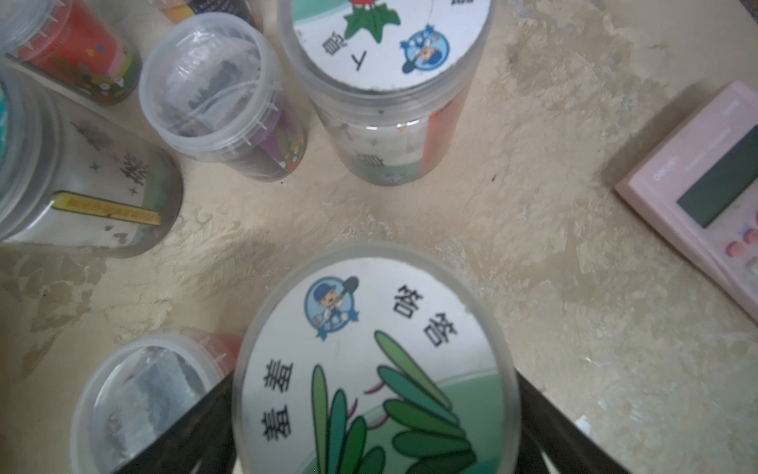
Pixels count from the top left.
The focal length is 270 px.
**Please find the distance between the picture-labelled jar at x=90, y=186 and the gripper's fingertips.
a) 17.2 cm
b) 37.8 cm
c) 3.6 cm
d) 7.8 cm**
a

